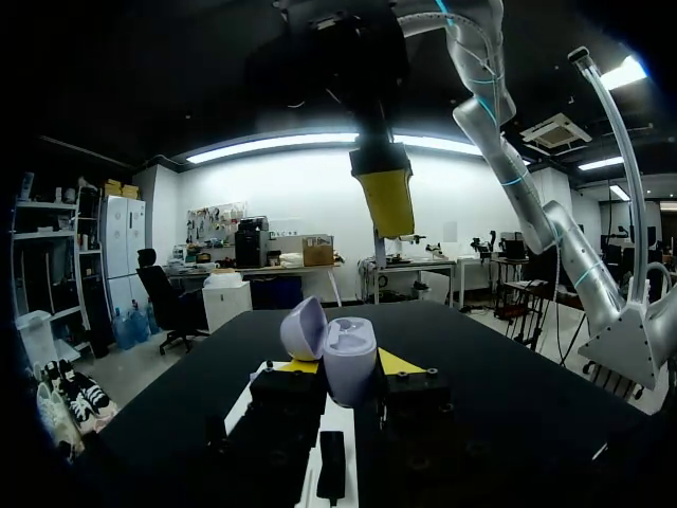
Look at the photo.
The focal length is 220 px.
Q1. Report the depth value at the spot at pixel x=330, y=115.
Options: 4.9 meters | 2.6 meters | 9.5 meters | 18.1 meters
A1. 2.6 meters

Q2. need distance the case at pixel x=347, y=360 to the spot at pixel x=322, y=202
Options: 3.2 meters | 6.2 meters
A2. 3.2 meters

Q3. What distance separates the spot at pixel x=322, y=202 from the camera?
Options: 3.1 meters | 1.6 meters
A3. 3.1 meters

Q4. Need the closer of the spot at pixel x=315, y=134 and the case at pixel x=347, y=360 to the camera.
Options: the case at pixel x=347, y=360 | the spot at pixel x=315, y=134
A4. the case at pixel x=347, y=360

Q5. How far off is the spot at pixel x=391, y=343 from the spot at pixel x=315, y=134?
Options: 5.7 meters | 2.9 meters
A5. 2.9 meters

